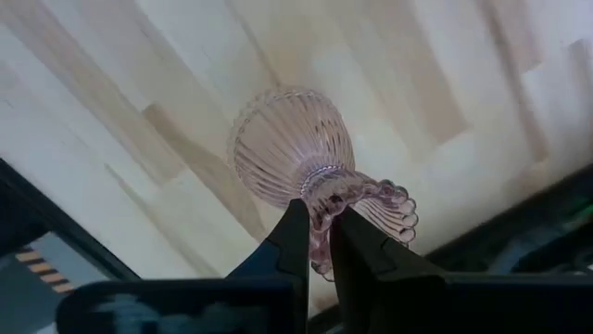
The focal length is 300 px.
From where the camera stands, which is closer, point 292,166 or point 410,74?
point 292,166

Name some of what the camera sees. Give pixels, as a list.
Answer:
- pink glass cup (310,167)

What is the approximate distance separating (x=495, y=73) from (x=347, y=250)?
171 mm

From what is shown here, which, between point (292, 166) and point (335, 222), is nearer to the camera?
point (335, 222)

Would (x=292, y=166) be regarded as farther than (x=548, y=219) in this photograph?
No

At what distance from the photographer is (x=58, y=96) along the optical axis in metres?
0.183

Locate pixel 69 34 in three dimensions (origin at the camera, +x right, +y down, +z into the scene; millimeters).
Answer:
(-129, -76, 171)

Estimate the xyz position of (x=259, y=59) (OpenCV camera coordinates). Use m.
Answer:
(-0.020, -0.063, 0.177)

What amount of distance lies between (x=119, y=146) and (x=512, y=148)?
0.854 feet

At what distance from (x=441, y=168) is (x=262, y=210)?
0.126 m

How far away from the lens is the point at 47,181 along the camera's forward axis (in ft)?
0.669

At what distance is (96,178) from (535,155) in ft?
0.977

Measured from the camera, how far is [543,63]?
180mm

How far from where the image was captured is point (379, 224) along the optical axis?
4.45 inches

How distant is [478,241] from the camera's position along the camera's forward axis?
22.1 cm

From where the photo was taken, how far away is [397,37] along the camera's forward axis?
0.571ft

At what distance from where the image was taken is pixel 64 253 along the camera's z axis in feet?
0.729

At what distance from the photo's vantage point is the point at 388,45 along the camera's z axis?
0.176 m
